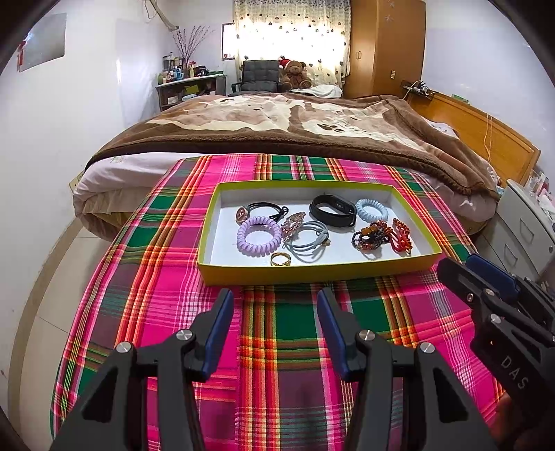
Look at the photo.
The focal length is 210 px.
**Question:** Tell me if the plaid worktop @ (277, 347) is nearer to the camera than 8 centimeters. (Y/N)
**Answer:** N

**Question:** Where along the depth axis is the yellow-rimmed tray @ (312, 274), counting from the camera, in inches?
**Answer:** 7.8 inches

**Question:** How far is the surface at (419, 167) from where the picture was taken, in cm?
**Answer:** 52.5 centimeters

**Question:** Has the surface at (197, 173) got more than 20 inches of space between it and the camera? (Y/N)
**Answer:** N

